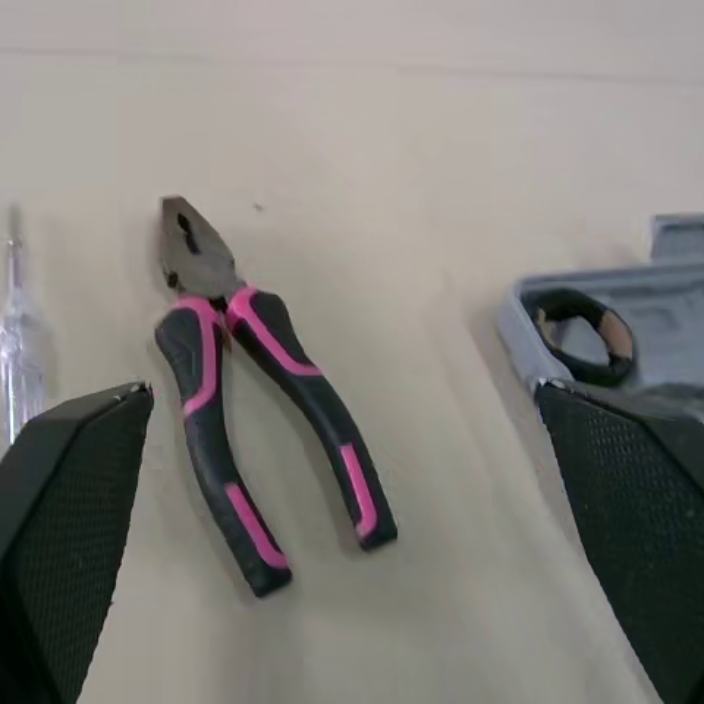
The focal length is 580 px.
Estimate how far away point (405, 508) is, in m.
0.201
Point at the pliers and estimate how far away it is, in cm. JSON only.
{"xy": [197, 263], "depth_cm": 24.0}
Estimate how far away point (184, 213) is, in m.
0.253
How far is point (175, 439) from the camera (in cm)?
20.3
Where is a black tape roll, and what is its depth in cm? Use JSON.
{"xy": [556, 307], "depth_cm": 24.3}
